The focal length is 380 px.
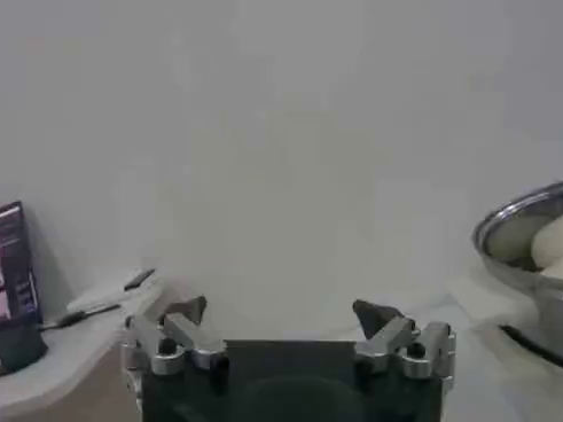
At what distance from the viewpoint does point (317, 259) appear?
0.745m

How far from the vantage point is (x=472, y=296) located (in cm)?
33.4

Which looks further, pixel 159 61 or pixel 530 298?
pixel 159 61

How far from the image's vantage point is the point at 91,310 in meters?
0.684

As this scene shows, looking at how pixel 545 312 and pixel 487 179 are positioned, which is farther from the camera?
pixel 487 179

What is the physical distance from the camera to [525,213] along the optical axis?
443 millimetres

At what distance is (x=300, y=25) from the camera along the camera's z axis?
26.58 inches

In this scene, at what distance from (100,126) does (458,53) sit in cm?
67.9

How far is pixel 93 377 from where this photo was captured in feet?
1.807

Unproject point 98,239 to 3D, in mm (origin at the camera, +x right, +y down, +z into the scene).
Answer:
(-392, 60, 786)

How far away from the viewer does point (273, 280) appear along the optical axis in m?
0.762

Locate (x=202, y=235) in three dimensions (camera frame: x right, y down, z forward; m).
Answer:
(-0.161, 0.050, 0.762)

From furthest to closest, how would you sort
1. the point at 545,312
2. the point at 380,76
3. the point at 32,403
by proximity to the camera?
the point at 380,76 > the point at 32,403 > the point at 545,312

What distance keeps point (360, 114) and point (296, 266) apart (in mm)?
313

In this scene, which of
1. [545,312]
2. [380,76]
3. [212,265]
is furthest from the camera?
[212,265]

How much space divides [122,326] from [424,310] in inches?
21.08

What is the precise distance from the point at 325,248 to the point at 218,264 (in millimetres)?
218

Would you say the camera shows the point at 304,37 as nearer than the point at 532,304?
No

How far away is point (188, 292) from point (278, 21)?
55.7 centimetres

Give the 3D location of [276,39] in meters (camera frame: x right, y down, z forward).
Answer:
(-0.009, -0.310, 0.683)

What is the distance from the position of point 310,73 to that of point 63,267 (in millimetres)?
659

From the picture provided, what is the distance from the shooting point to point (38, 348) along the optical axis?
0.551 meters

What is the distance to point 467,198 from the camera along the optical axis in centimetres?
69.5
